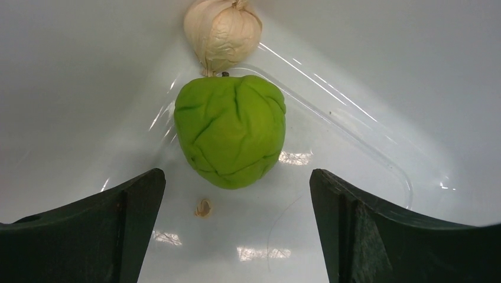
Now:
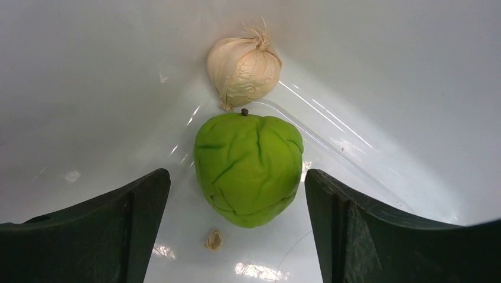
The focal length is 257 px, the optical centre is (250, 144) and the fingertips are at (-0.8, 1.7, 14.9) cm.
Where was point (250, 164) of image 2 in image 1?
[227, 121]
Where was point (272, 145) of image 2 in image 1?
[250, 100]
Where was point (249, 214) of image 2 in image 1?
[231, 173]
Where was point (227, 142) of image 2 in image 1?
[204, 101]
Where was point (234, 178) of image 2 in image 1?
[213, 136]
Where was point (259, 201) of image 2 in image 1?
[240, 160]
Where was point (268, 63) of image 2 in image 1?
[246, 22]
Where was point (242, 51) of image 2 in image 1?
[217, 9]
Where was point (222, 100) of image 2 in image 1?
[203, 66]
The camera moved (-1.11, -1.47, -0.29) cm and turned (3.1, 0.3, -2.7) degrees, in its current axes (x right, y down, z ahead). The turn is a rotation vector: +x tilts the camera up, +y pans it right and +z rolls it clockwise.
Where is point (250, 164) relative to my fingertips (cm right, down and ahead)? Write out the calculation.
In image 1: (227, 121)
Lens distortion: small
With the camera's turn undone = (227, 121) rotated by (-3.1, -0.3, 2.7) degrees = (227, 134)
Disparity in y = 134 - 164 = -30 px
Pixels from centre = 134 - 144 = -10 px
Depth = (focal length * move down - pixels from centre * move ahead) / disparity = (257 * (-1.47) - (-10) * (-0.29)) / (-30) = (-377.79 - 2.9) / (-30) = -380.69 / (-30) = 12.7 cm
Right of the camera = (x - centre x) * depth / focal length = (250 - 250) * 12.7 / 257 = 0.0 cm
Down from the camera = (y - centre y) * depth / focal length = (164 - 144) * 12.7 / 257 = 1.0 cm
Offset = (right, down, depth) - fingertips = (0.0, 1.0, 12.7) - (-0.8, 1.7, 14.9) = (0.8, -0.7, -2.2) cm
Between the fingers? no
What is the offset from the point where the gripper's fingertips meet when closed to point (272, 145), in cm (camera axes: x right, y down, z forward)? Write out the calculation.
In image 1: (250, 100)
Lens distortion: small
With the camera's turn undone = (250, 100) rotated by (-3.1, -0.3, 2.7) degrees = (250, 114)
Disparity in y = 114 - 145 = -31 px
Pixels from centre = 114 - 144 = -30 px
Depth = (focal length * move down - pixels from centre * move ahead) / disparity = (257 * (-1.47) - (-30) * (-0.29)) / (-31) = (-377.79 - 8.7) / (-31) = -386.49 / (-31) = 12.5 cm
Right of the camera = (x - centre x) * depth / focal length = (272 - 250) * 12.5 / 257 = 1.1 cm
Down from the camera = (y - centre y) * depth / focal length = (145 - 144) * 12.5 / 257 = 0.0 cm
Offset = (right, down, depth) - fingertips = (1.1, 0.0, 12.5) - (-0.8, 1.7, 14.9) = (1.9, -1.7, -2.4) cm
Between the fingers? no
